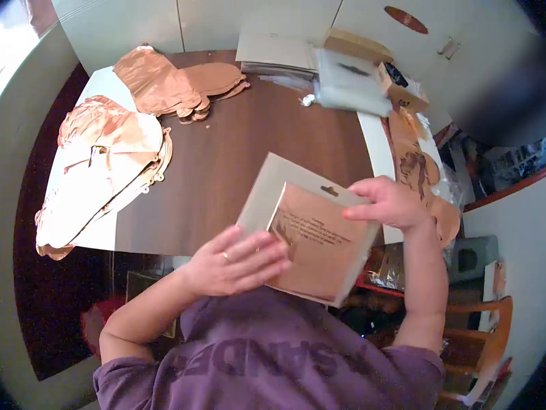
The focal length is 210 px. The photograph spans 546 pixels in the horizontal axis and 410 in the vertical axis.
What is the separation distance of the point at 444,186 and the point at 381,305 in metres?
0.50

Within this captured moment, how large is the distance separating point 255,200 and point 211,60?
0.46 meters

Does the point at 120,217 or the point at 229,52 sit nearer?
the point at 120,217

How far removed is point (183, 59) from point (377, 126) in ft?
1.92

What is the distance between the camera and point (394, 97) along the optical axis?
0.50 metres

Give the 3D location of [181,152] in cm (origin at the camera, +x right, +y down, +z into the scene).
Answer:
(-18.3, -10.5, 38.3)

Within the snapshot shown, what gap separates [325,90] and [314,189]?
345mm

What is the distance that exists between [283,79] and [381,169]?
336 millimetres

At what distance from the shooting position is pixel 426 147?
1.701 feet

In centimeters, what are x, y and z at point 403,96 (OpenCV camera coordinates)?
(41.8, -33.5, 50.3)

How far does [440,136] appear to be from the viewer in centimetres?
62.0

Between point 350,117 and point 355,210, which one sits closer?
point 355,210

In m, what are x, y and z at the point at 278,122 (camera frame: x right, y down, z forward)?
(0.013, -0.183, 0.442)

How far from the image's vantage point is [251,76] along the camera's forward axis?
0.46 metres

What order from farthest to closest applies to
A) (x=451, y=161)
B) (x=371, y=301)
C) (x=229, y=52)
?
(x=371, y=301) > (x=451, y=161) > (x=229, y=52)

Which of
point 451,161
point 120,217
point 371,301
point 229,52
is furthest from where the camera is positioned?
point 371,301

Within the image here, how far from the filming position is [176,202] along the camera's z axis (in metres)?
0.36

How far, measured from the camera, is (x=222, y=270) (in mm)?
240

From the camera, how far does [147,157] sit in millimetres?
362

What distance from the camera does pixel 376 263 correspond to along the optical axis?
2.421 feet

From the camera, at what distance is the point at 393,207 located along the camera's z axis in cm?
24.0

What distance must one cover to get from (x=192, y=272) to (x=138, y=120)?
0.36m

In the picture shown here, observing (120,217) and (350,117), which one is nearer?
(120,217)
